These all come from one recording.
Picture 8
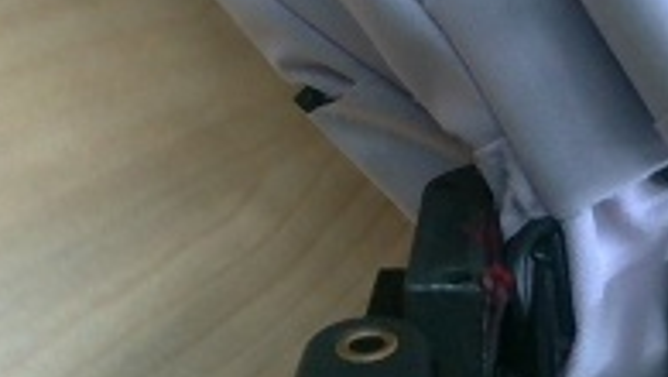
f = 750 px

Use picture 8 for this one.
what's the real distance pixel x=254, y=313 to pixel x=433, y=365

around 10.7 centimetres

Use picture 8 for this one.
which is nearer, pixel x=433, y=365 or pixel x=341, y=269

pixel x=433, y=365

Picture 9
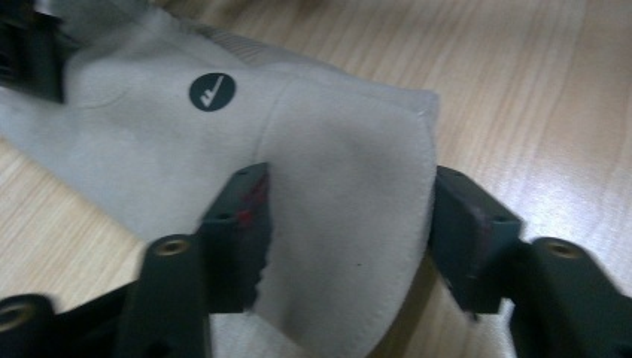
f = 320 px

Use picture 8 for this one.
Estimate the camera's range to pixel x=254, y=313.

around 17.5 centimetres

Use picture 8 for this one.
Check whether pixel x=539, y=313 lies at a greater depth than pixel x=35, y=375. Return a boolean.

false

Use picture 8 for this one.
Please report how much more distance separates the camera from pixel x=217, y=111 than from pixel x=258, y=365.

around 2.7 centimetres

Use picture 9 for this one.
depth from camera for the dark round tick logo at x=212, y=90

around 10.1 centimetres

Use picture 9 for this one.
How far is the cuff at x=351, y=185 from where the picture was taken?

around 9.0 centimetres

